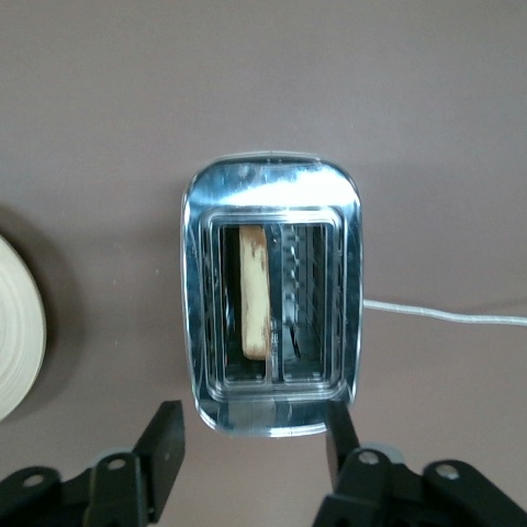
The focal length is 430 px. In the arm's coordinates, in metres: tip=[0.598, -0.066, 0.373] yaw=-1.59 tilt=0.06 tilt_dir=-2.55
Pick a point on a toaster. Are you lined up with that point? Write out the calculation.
Toaster: pixel (262, 414)
Going straight down, the gripper lands at: (257, 300)
Offset right in the image ≈ 0.002 m
Offset up in the image ≈ -0.107 m
Image right, in the arm's axes = (cos(yaw), sin(yaw)) = (cos(-1.59), sin(-1.59)) = (-0.019, -1.000)
Image up, in the arm's axes = (-sin(yaw), cos(yaw)) = (1.000, -0.019)
Move = offset right * image right + offset up * image up = 0.002 * (-0.019, -1.000) + (-0.107) * (1.000, -0.019) = (-0.107, 0.000) m
New position = tip + move = (0.598, -0.066) + (-0.107, 0.000) = (0.491, -0.066) m
Length of the move = sqrt((-0.107)^2 + 0.000^2) = 0.107 m
Lined up (within 0.02 m)? 0.107 >= 0.02, so no
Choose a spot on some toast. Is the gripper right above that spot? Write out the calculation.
Toast: pixel (254, 290)
Going straight down, the gripper lands at: (257, 300)
Offset right in the image ≈ -0.002 m
Offset up in the image ≈ 0.009 m
Image right, in the arm's axes = (cos(yaw), sin(yaw)) = (cos(-1.59), sin(-1.59)) = (-0.019, -1.000)
Image up, in the arm's axes = (-sin(yaw), cos(yaw)) = (1.000, -0.019)
Move = offset right * image right + offset up * image up = -0.002 * (-0.019, -1.000) + 0.009 * (1.000, -0.019) = (0.009, 0.002) m
New position = tip + move = (0.598, -0.066) + (0.009, 0.002) = (0.607, -0.064) m
Length of the move = sqrt(0.009^2 + 0.002^2) = 0.009 m
Lined up (within 0.02 m)? 0.009 < 0.02, so yes
